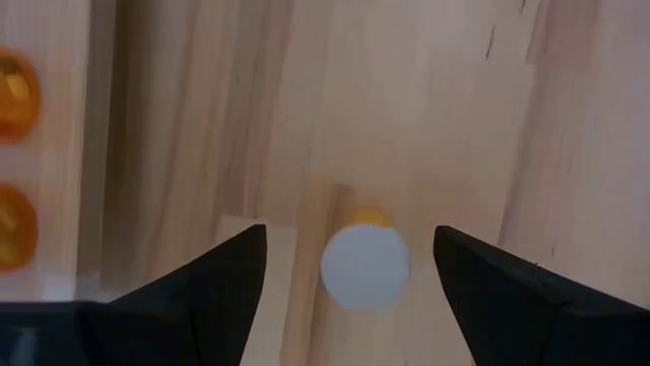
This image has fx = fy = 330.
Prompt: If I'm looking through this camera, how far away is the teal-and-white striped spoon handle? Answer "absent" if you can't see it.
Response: absent

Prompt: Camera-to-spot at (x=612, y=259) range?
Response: 5.8 inches.

